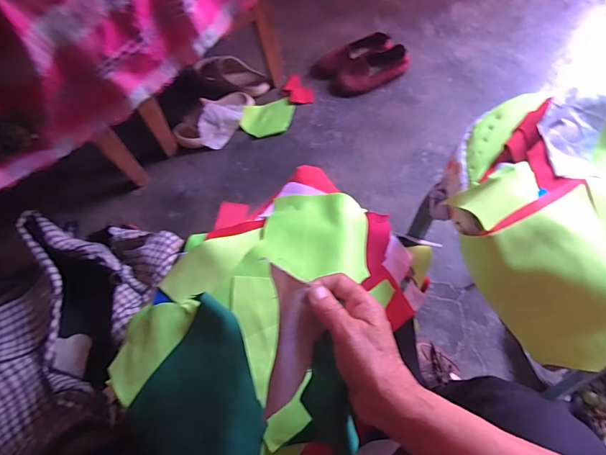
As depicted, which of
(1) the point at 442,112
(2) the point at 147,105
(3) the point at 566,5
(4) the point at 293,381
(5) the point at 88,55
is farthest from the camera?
(3) the point at 566,5

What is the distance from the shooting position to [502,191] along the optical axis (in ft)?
1.338

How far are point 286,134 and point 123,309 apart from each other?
541 mm

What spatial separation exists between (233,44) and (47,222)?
67.9cm

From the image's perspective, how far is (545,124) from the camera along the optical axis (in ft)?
1.421

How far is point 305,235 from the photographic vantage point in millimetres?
501

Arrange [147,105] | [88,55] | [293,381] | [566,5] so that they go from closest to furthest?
[293,381] → [88,55] → [147,105] → [566,5]

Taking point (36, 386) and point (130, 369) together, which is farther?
point (36, 386)

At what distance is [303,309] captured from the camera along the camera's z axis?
34.3 cm

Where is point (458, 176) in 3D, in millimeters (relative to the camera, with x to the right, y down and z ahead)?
(179, -59, 454)

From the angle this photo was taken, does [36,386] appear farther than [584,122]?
Yes

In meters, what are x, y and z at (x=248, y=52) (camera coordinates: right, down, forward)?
(-0.151, -0.494, 1.162)

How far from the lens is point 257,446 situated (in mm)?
415

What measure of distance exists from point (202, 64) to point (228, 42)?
0.400ft

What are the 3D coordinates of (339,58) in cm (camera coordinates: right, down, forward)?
(9.8, -43.9, 105.4)

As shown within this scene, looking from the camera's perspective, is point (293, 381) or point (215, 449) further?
point (215, 449)

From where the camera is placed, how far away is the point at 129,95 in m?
0.698

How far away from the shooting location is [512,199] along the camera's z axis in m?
0.398

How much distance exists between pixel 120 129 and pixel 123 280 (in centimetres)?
31.6

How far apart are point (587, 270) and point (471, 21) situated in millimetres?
1030

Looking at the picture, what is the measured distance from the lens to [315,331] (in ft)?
1.119

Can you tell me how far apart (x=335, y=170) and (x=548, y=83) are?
2.145 feet

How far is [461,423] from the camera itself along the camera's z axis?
0.906ft
